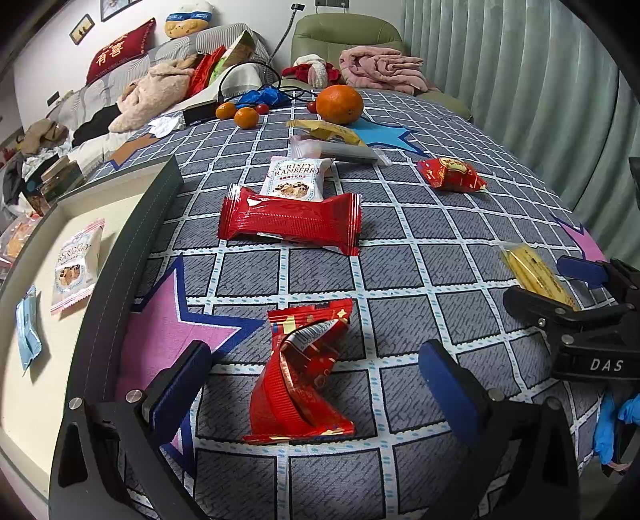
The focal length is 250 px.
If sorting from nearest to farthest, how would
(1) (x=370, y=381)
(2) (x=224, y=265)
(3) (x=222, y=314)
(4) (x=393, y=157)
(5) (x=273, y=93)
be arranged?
1. (1) (x=370, y=381)
2. (3) (x=222, y=314)
3. (2) (x=224, y=265)
4. (4) (x=393, y=157)
5. (5) (x=273, y=93)

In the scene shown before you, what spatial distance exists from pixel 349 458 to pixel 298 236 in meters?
0.119

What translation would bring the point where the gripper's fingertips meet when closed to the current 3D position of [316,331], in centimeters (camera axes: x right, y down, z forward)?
(0.1, -1.3, -4.3)

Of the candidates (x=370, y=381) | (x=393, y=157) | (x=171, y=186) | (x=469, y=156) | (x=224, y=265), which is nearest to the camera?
(x=370, y=381)

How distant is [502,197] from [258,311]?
0.878 ft

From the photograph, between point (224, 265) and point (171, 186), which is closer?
point (224, 265)

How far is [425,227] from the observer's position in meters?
0.164

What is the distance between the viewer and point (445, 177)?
187 mm

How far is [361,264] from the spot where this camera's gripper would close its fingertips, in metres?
0.051

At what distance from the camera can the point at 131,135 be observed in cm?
87.4

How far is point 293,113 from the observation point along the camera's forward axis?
0.345 m

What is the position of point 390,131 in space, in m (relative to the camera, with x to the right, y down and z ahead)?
(0.109, -0.201, 0.296)

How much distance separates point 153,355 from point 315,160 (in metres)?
0.175

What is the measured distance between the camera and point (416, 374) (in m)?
0.101

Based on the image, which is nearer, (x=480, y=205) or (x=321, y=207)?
(x=321, y=207)

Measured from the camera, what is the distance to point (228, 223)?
15.0 cm

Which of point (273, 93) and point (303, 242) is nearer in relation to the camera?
point (303, 242)

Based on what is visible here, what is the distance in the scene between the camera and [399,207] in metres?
0.176

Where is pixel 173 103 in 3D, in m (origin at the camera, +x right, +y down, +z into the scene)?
(-0.738, -0.885, 0.901)

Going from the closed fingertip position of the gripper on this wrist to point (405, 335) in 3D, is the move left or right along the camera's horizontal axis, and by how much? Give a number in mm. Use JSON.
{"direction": "right", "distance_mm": 46}

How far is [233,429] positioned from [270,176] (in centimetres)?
16.6

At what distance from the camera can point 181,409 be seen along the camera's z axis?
0.069 meters

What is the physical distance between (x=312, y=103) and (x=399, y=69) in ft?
3.251

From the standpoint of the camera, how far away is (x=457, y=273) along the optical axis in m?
0.139

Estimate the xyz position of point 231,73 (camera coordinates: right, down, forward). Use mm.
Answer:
(-359, -867, 761)

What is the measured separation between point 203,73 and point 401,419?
4.855 ft

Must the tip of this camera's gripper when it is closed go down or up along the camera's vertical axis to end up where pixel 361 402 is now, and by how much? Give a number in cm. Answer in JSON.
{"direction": "down", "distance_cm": 2.1}
